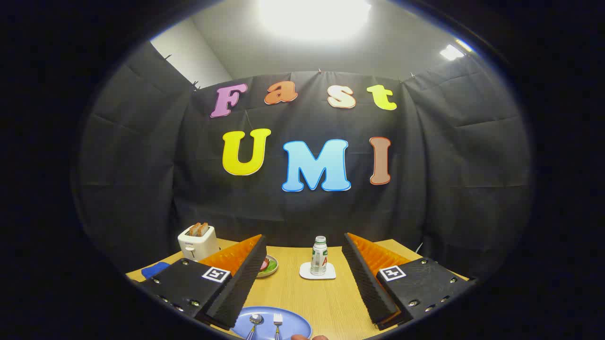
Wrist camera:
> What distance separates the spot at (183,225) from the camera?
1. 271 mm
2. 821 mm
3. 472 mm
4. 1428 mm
2
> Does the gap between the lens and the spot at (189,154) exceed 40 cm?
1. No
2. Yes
2
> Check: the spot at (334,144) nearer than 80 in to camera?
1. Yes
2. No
1
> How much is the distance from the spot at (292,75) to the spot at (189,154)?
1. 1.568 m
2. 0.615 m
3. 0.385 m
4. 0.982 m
4
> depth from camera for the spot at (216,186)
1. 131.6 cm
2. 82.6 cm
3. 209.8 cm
2
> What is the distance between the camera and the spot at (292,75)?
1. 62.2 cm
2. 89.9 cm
2
